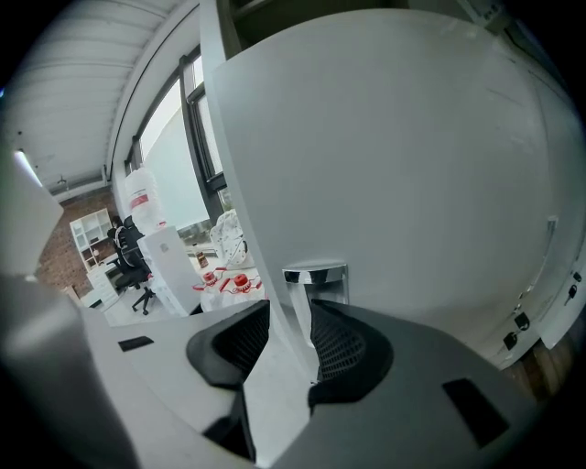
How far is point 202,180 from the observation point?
0.992 m

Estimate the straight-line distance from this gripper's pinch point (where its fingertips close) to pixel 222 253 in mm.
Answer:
935

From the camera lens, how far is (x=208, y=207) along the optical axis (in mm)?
1069

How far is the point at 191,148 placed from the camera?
2.948ft

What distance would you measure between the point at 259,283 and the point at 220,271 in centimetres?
39.2

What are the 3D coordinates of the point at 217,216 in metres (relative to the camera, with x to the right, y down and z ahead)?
(-0.633, -0.139, 1.119)

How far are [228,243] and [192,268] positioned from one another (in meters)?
0.435

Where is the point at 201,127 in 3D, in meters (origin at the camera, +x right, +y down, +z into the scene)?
(-0.739, -0.877, 0.874)

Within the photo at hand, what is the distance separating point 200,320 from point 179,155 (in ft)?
4.990

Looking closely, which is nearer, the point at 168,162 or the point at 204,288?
the point at 204,288

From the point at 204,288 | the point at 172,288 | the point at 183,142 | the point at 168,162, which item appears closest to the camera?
the point at 204,288

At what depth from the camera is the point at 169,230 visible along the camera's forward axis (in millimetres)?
869

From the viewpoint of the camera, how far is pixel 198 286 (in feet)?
2.125

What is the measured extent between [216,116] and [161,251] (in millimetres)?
1165

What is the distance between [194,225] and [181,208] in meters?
0.256

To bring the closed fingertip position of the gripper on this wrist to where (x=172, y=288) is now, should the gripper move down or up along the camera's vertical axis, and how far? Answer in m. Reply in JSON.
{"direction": "down", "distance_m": 0.371}

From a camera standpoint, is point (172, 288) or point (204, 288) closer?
point (204, 288)

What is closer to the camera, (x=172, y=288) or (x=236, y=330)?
(x=236, y=330)

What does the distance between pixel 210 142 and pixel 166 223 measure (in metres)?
0.746

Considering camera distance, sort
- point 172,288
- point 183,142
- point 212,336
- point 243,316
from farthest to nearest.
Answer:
1. point 183,142
2. point 172,288
3. point 243,316
4. point 212,336

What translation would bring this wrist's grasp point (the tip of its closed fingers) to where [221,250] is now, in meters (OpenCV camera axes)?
(-0.487, 0.075, 0.819)

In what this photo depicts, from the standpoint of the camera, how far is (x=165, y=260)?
32.10 inches

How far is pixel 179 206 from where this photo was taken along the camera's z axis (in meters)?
1.363

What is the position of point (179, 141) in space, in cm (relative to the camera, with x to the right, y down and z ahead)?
(-109.4, -90.3, 100.4)

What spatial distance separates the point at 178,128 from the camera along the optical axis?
95.7cm

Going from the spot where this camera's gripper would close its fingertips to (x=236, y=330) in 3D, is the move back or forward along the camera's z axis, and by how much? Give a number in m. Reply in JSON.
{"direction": "back", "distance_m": 0.044}

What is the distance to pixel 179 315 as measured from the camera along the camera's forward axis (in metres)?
1.038
